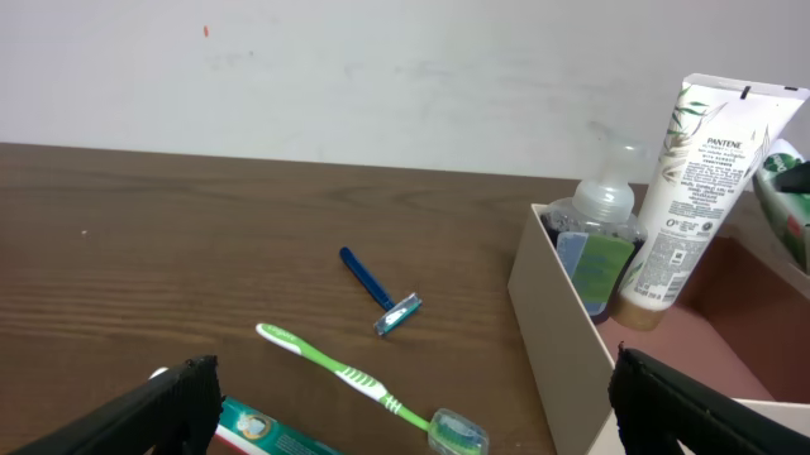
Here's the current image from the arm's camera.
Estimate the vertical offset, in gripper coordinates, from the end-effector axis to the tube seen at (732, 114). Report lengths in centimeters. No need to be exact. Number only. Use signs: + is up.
2

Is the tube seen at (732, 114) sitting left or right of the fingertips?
right

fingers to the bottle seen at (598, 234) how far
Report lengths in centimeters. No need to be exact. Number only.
26

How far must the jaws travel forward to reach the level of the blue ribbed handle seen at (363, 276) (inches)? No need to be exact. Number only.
10

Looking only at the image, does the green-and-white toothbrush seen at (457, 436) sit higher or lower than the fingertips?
lower

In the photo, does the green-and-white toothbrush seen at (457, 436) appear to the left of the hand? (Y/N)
N

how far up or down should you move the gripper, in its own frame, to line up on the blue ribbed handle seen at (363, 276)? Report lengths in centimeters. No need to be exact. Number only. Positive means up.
-13

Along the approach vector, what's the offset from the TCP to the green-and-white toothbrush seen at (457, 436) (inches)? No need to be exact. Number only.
4

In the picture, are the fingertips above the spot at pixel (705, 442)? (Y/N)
Y

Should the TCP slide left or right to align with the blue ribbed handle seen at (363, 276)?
left

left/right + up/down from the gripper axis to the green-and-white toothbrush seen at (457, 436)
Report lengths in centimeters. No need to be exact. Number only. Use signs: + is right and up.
(3, -14)

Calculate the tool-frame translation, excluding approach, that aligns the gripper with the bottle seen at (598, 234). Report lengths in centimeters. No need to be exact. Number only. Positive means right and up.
(14, -7)

